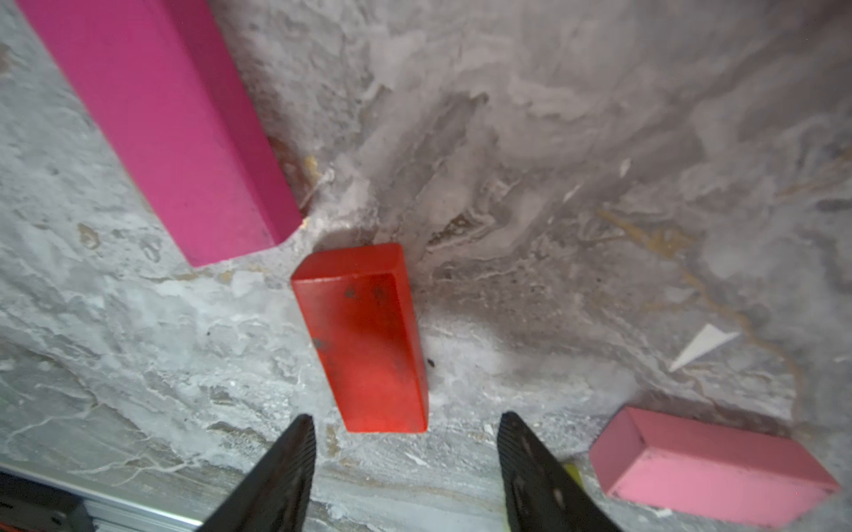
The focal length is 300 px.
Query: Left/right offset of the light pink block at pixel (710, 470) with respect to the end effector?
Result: 0.093 m to the right
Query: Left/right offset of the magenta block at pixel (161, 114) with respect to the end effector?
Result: 0.051 m to the left
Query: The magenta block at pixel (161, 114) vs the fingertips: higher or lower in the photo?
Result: higher
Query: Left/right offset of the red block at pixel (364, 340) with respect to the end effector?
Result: 0.013 m to the left
